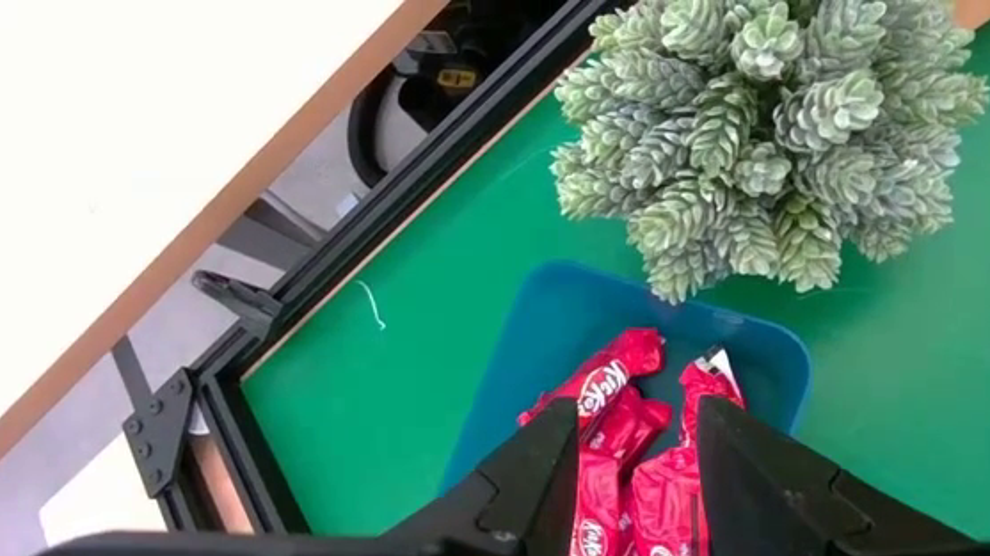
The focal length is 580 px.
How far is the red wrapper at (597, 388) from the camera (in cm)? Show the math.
Physical size ≈ 2.3 cm
Endpoints: (579, 366), (609, 403)
Size in the image = √((609 − 579)² + (403 − 366)²) = 48 px
Distance = focal length × physical size ÷ size in the image = 580 × 2.3 ÷ 48 = 27.8 cm
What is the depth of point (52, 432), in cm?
121.9
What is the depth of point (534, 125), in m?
0.354
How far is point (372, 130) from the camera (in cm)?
145.1
